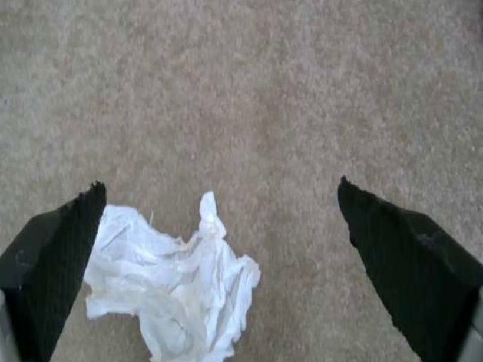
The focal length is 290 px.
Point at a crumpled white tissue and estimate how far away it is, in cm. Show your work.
Pixel: (177, 282)
Endpoints: (86, 299), (259, 280)
Span in pixels = √((259 − 86)² + (299 − 280)²) = 174 px
True span ≈ 10.5 cm
Depth = focal length × true span / span in pixels = 290 × 10.5 / 174 = 17.5 cm
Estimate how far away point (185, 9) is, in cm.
26.2
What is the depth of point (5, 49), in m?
0.235
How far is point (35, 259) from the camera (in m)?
0.075
